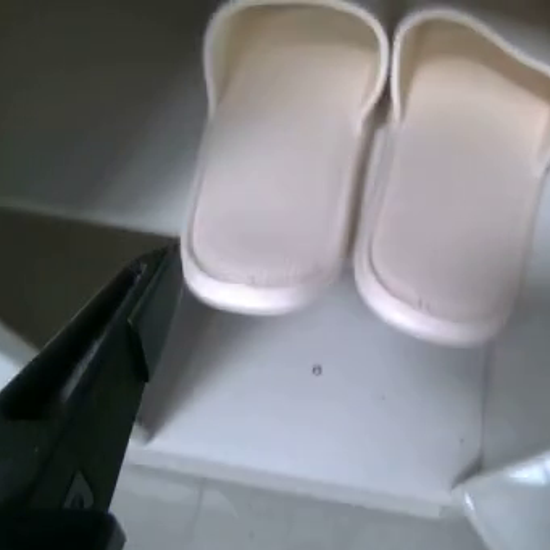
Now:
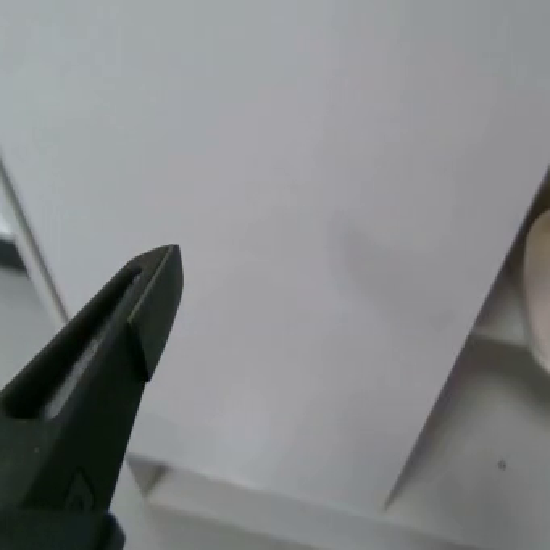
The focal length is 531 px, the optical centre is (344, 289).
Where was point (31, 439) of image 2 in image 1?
on the gripper
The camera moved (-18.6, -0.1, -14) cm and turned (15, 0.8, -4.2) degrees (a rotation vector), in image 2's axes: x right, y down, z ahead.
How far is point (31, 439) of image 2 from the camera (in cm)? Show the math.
In image 1: it moves with the camera, so can't triangulate
Estimated depth ≈ 7.1 cm
